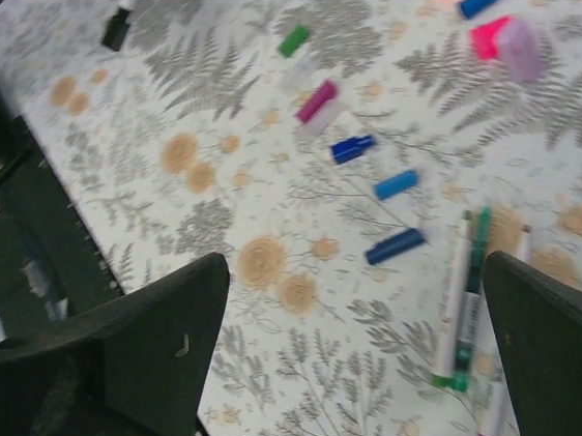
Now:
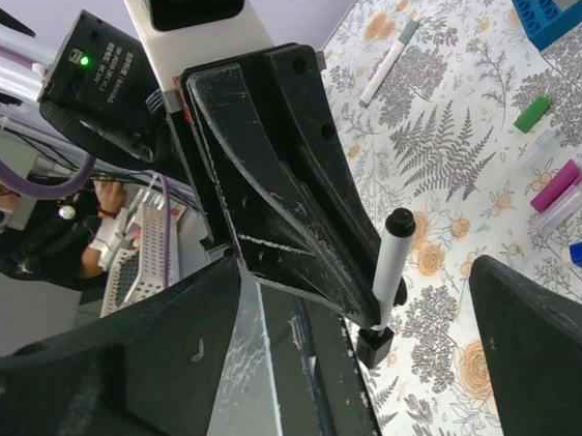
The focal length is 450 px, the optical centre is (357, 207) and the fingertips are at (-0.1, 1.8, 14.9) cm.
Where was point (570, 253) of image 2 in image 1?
[330, 152]
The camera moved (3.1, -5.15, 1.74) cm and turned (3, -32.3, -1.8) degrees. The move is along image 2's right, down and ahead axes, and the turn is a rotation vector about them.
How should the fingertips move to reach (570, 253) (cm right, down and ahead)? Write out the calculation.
Match in image 1: (330, 152)
Lens distortion: small
With the camera's turn undone = (330, 152) rotated by (-3, 32.3, 1.8) degrees = (606, 174)
Shift in y = 174 - 253 = -79 px
Pixels from centre = 174 - 207 = -33 px
Depth = (focal length * move down - pixels from centre * move ahead) / shift = (450 * (-5.15) - (-33) * 1.74) / (-79) = (-2317.5 - (-57.42)) / (-79) = -2260.08 / (-79) = 28.6 cm
Right of the camera = (x - centre x) * depth / focal length = (570 - 357) * 28.6 / 450 = 13.5 cm
Down from the camera = (y - centre y) * depth / focal length = (253 - 207) * 28.6 / 450 = 2.9 cm
From the fingertips = (right, down, depth) - fingertips = (13.5, 2.9, 28.6) - (-0.1, 1.8, 14.9) = (13.6, 1.1, 13.7) cm
Between the fingers? no
